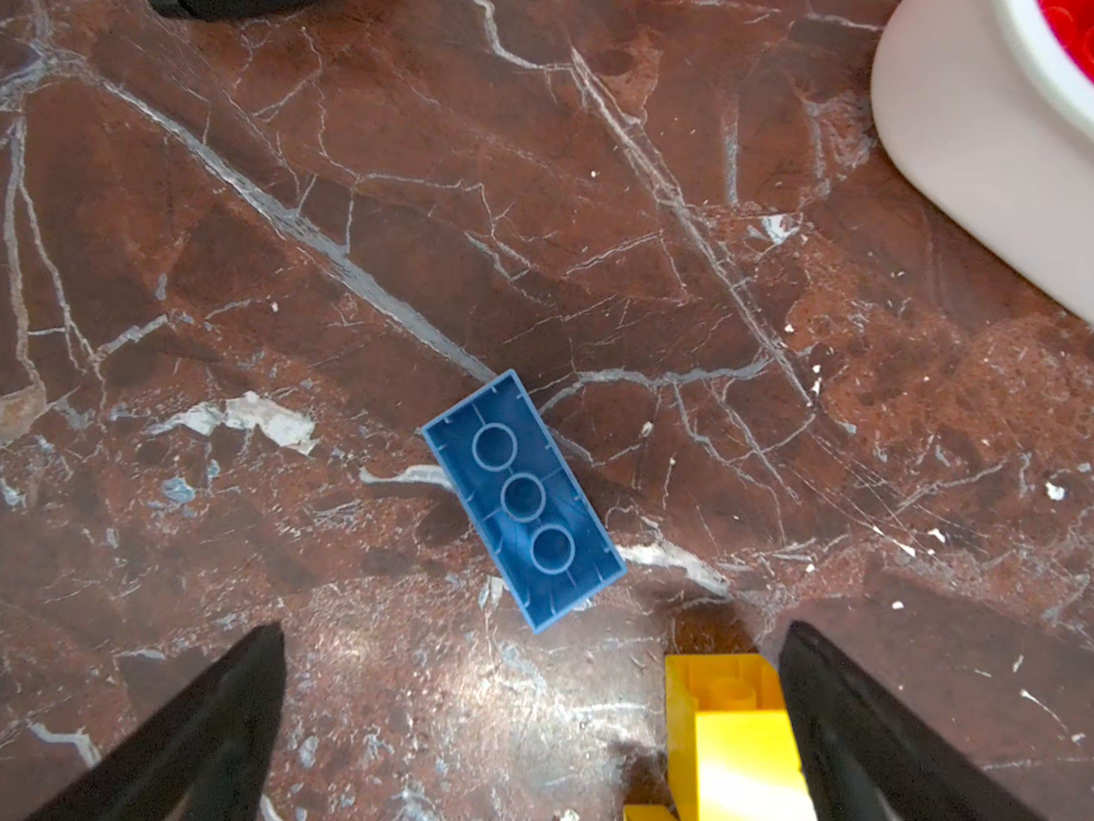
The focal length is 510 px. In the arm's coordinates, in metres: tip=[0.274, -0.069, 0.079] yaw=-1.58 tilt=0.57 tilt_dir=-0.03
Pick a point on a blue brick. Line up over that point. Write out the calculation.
Blue brick: at (520, 494)
Spot straight below the gripper: (523, 578)
Gap right in the image ≈ -0.001 m
Gap up in the image ≈ 0.022 m
Image right, in the arm's axes = (cos(yaw), sin(yaw)) = (cos(-1.58), sin(-1.58)) = (-0.009, -1.000)
Image up, in the arm's axes = (-sin(yaw), cos(yaw)) = (1.000, -0.009)
Move = gap right × image right + gap up × image up = -0.001 × (-0.009, -1.000) + 0.022 × (1.000, -0.009) = (0.022, 0.001) m
New position = tip + move = (0.274, -0.069) + (0.022, 0.001) = (0.296, -0.068) m
Length of the move = √(0.022² + 0.001²) = 0.022 m
Lined up to begin with (within 0.02 m)? 0.022 ≥ 0.02, so no
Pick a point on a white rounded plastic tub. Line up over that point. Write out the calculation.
White rounded plastic tub: at (1075, 193)
Spot straight below the gripper: (523, 578)
Gap right in the image ≈ 0.138 m
Gap up in the image ≈ 0.094 m
Image right, in the arm's axes = (cos(yaw), sin(yaw)) = (cos(-1.58), sin(-1.58)) = (-0.009, -1.000)
Image up, in the arm's axes = (-sin(yaw), cos(yaw)) = (1.000, -0.009)
Move = gap right × image right + gap up × image up = 0.138 × (-0.009, -1.000) + 0.094 × (1.000, -0.009) = (0.093, -0.139) m
New position = tip + move = (0.274, -0.069) + (0.093, -0.139) = (0.367, -0.208) m
Length of the move = √(0.093² + (-0.139)²) = 0.167 m
Lined up to begin with (within 0.02 m)? 0.167 ≥ 0.02, so no
